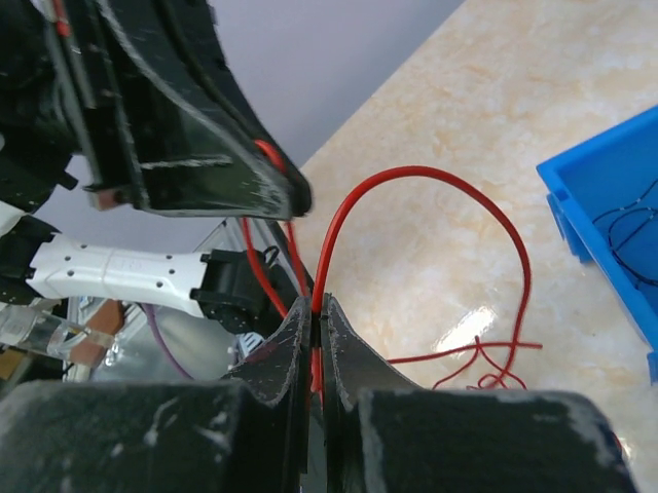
<question>Pixel (583, 69) is how far from the camera? Tell me briefly.</question>
<answer>That's 47.3 centimeters.</answer>
<question>Quick one: depth of pixel (489, 255)? Tell me briefly.</question>
<answer>Roughly 43.5 centimeters.</answer>
<question>What's the camera depth reading for pixel (546, 35)? Tell me briefly.</question>
<answer>Depth: 52.9 centimeters.</answer>
<question>Which one is closer to the lens, pixel (180, 31) or pixel (139, 254), in this image? Tell me briefly.</question>
<answer>Pixel (180, 31) is the nearer one.</answer>
<question>How far away from the viewer does pixel (119, 180) sit? Tell me briefly.</question>
<answer>About 19.0 centimeters.</answer>
<question>Estimate depth: pixel (209, 202). Tell me briefly.</question>
<answer>Depth: 18.4 centimeters.</answer>
